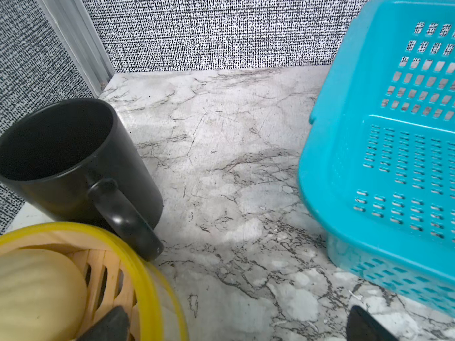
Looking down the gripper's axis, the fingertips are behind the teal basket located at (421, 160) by 15.4 cm.
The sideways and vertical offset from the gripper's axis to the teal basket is 19.7 cm to the right and 1.1 cm up.
